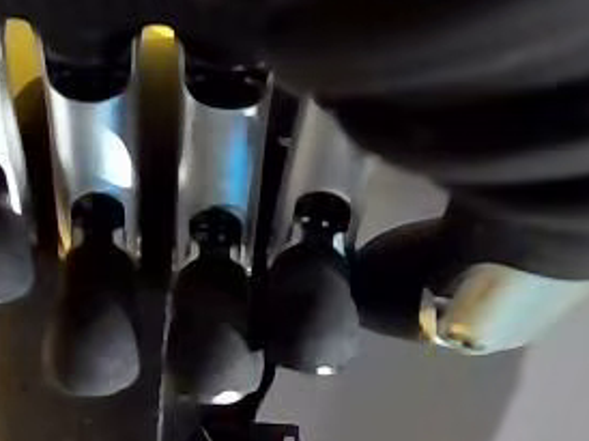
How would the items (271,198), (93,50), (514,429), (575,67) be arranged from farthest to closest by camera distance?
(514,429) → (271,198) → (93,50) → (575,67)

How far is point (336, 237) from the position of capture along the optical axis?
11.7cm

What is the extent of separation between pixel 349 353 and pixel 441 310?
1.6cm

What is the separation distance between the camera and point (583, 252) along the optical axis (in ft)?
0.33

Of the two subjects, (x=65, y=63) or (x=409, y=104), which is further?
(x=65, y=63)

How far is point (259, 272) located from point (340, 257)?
0.052ft

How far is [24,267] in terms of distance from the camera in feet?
0.35

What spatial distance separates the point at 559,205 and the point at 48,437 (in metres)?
0.11

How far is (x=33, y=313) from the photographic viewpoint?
0.13 metres

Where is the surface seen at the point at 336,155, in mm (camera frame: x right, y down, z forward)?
(6, -9, 112)

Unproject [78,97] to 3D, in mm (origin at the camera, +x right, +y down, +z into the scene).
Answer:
(-32, -18, 103)

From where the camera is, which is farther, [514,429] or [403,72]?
[514,429]

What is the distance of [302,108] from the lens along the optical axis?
10.9 cm

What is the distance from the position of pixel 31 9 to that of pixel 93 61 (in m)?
0.01

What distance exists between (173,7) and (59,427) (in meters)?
0.09

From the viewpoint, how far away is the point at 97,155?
110mm

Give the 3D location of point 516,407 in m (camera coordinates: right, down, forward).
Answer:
(0.237, 0.204, 0.767)

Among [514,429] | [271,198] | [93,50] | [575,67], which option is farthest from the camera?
[514,429]

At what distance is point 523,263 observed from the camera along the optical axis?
106 millimetres

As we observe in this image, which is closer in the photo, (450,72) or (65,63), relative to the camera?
(450,72)

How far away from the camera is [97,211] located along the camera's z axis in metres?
0.12

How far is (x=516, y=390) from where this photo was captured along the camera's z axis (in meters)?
0.76

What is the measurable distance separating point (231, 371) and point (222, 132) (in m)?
0.04
